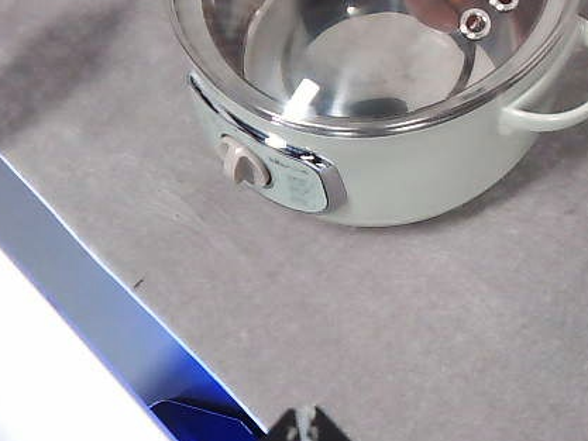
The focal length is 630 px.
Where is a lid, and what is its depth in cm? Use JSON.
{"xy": [326, 50], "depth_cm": 47.2}
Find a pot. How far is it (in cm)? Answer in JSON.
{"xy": [367, 99], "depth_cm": 44.8}
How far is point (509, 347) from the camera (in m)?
0.42
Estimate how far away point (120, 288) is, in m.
0.48
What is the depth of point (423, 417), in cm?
41.6
